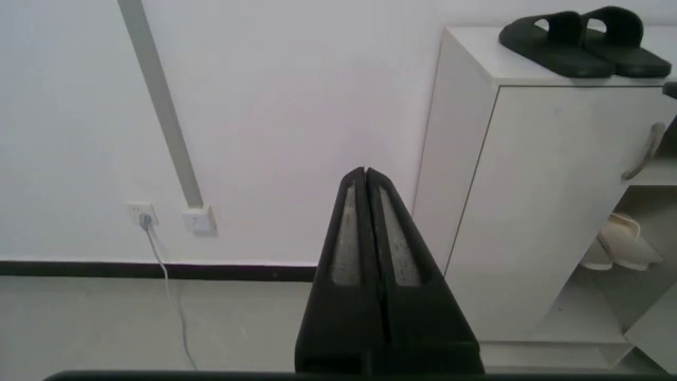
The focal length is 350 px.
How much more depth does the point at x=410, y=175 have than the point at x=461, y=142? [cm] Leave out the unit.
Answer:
27
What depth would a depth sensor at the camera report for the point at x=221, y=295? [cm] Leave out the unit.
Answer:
97
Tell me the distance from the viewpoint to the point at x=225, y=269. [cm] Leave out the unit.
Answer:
97
